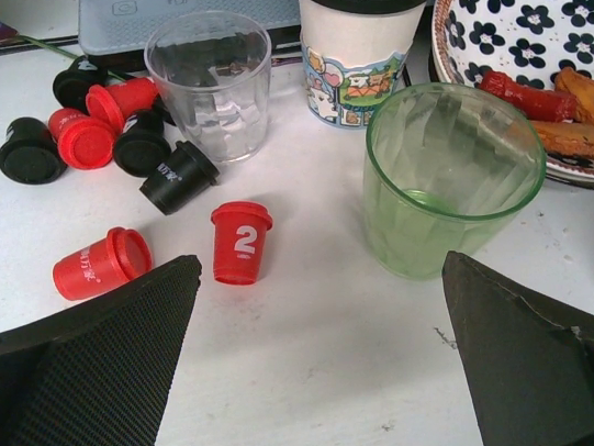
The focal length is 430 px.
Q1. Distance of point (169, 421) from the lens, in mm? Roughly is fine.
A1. 223 millimetres

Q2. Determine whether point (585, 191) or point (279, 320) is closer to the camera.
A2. point (279, 320)

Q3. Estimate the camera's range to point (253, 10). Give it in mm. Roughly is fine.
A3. 322 millimetres

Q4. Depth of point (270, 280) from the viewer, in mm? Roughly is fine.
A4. 261 millimetres

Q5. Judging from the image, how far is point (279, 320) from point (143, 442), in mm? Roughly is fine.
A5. 141 millimetres

